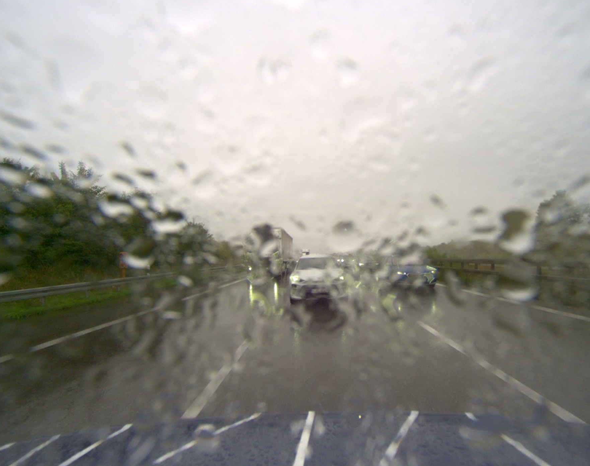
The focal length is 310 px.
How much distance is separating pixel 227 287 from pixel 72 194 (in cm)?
1170

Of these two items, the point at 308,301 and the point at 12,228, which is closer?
the point at 308,301

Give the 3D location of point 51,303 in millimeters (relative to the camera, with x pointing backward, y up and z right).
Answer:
(-11668, -2663, -8928)

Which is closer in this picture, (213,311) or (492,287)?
(213,311)

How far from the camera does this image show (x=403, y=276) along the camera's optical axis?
12.5m

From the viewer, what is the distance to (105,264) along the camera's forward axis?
65.4 ft

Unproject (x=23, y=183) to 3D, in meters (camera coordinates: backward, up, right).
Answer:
(-17.41, 2.52, -14.29)

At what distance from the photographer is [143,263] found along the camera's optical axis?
2425cm

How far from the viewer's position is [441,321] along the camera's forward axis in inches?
272

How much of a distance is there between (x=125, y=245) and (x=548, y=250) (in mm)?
52269

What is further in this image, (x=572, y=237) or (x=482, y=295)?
(x=572, y=237)

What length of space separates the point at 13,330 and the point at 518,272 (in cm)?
1787

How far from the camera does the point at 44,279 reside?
14961 millimetres

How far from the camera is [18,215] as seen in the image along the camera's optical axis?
15.2 m

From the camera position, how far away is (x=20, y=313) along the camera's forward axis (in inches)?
398

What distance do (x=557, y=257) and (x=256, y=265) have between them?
39163mm

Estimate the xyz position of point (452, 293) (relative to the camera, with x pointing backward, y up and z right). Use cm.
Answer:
(-1163, -242, 632)

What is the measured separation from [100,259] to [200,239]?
16.3 metres

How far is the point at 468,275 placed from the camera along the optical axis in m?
13.5

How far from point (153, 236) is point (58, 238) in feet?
29.1

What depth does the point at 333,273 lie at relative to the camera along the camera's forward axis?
9860 mm

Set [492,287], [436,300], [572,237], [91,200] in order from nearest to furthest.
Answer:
[436,300] → [492,287] → [91,200] → [572,237]

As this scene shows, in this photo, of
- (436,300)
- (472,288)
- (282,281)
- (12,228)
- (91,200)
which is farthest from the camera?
(91,200)
